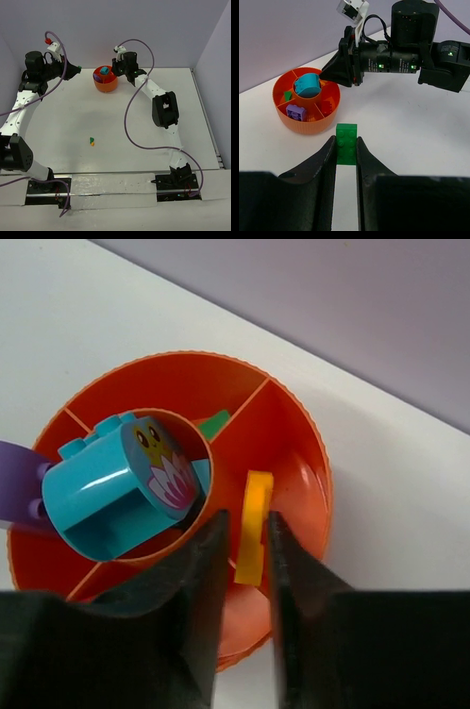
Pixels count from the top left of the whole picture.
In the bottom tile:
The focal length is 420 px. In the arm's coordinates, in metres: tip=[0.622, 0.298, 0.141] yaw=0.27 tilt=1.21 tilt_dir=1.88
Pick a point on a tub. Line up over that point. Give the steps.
Tub: at (309, 433)
Spot straight below the gripper: (246, 520)
Error right in the image ≈ 0.024 m
Error up in the image ≈ 0.047 m
Image right, in the arm's axes = (cos(yaw), sin(yaw)) = (cos(0.27), sin(0.27)) = (0.964, 0.267)
Image up, in the arm's axes = (-sin(yaw), cos(yaw)) = (-0.267, 0.964)
Move = error right · image right + error up · image up = 0.024 · (0.964, 0.267) + 0.047 · (-0.267, 0.964) = (0.011, 0.052) m
Goal = tip + move = (0.622, 0.298) + (0.011, 0.052) = (0.633, 0.350) m
Length of the move = √(0.011² + 0.052²) = 0.053 m
Lined up before the move (within 0.02 m)? 0.053 ≥ 0.02, so no
